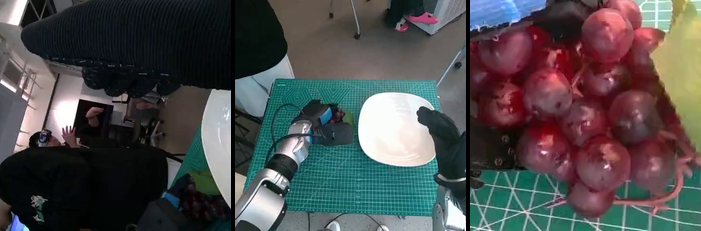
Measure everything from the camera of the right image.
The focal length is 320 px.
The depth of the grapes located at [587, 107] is 0.109m.
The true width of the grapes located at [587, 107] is 0.015m.
